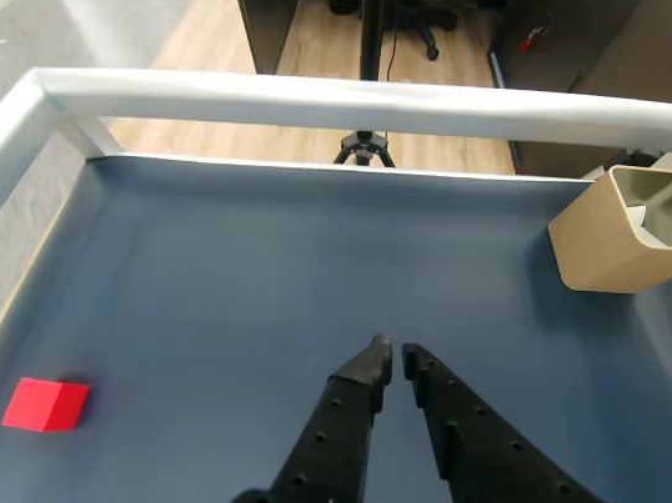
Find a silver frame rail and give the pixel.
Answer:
(371, 99)

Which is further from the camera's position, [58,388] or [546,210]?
[546,210]

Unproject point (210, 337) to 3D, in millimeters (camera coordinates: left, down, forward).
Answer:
(98, 68, 245)

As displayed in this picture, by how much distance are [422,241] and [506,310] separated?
8.9 cm

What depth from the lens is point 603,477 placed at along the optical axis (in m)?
0.199

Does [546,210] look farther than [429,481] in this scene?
Yes

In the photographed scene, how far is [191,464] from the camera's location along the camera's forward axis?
21.0 centimetres

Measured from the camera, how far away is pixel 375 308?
25.1cm

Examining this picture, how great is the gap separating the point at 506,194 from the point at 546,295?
0.340 feet

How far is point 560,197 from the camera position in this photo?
293 mm

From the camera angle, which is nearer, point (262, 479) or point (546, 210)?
point (262, 479)

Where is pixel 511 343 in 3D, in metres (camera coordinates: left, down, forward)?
(-0.139, 0.073, 0.237)

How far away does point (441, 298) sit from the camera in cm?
25.3

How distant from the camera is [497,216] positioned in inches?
11.23

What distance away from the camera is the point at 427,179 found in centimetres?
30.5

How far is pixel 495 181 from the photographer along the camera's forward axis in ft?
0.993

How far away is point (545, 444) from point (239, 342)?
0.768 feet

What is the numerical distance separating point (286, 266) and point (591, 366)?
0.255 metres
